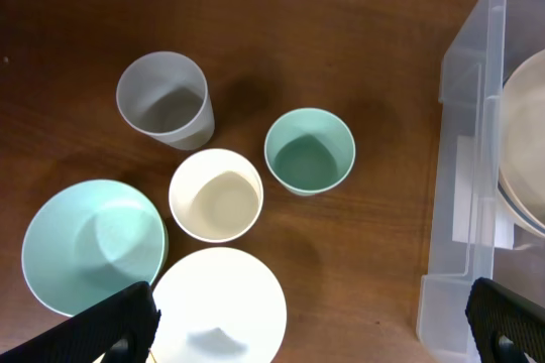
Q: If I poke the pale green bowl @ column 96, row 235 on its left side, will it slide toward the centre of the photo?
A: yes
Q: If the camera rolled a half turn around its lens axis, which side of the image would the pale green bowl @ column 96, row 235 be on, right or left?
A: right
